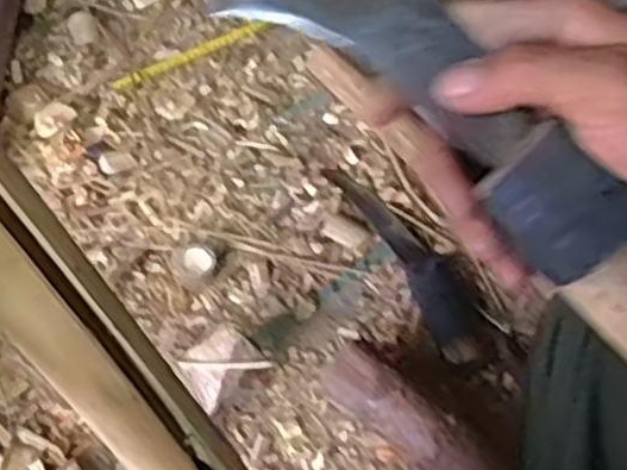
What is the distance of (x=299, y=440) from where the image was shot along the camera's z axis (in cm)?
84.5

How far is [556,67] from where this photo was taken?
1.016ft

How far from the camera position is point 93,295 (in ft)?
1.420

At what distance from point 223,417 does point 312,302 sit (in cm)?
16.2

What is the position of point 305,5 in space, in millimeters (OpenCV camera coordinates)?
(-4, -92, 344)

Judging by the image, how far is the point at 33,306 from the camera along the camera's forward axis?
41.4 centimetres

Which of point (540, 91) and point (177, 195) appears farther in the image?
point (177, 195)

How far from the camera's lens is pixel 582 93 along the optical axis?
0.307 m

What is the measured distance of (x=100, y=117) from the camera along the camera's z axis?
107.5 cm

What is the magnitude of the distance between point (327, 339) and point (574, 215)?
60.0 cm

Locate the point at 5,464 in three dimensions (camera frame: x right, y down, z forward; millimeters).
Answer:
(-301, 223, 831)

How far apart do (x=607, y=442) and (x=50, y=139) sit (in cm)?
79.6

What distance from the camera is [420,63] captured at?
1.120 ft

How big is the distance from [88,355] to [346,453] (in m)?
0.454

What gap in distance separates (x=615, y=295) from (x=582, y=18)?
102 millimetres

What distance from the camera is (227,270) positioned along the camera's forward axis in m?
0.955

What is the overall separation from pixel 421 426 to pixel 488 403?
97 mm

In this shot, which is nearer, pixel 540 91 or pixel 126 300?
pixel 540 91

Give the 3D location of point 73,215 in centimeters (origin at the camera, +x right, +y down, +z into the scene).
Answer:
(-28.0, -2.2, 98.5)

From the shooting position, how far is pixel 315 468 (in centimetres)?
82.8
